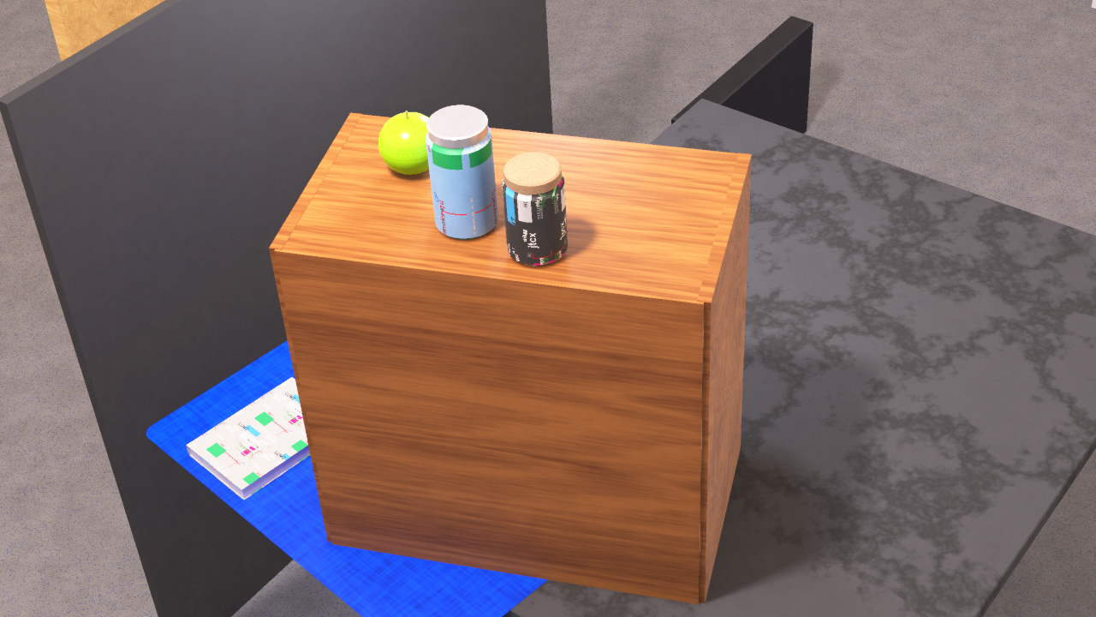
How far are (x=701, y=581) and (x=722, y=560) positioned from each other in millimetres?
87

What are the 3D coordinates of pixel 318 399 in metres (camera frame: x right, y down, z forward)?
(-0.282, 0.112, 2.029)

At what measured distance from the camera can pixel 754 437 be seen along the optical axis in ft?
7.62

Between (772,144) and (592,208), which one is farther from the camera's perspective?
(772,144)

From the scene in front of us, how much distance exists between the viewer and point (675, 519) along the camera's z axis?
200.9 cm

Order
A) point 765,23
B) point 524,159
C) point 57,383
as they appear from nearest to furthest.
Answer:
point 524,159, point 57,383, point 765,23

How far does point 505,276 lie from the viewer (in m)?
1.83

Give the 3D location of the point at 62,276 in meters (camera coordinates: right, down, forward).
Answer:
(-0.689, -0.046, 2.349)

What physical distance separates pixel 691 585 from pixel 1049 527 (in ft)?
4.05

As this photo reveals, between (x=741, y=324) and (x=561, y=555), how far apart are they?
37.3cm

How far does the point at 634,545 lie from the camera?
2.06 m

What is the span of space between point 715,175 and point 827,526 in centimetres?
53.2

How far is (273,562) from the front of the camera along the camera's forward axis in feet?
9.97

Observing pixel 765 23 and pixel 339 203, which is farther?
pixel 765 23

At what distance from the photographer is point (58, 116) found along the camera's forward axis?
2237mm

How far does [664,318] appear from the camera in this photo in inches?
71.03

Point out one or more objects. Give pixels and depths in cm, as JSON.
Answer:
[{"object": "book", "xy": [255, 442], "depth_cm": 233.2}]

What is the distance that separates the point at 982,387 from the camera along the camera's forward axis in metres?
2.38
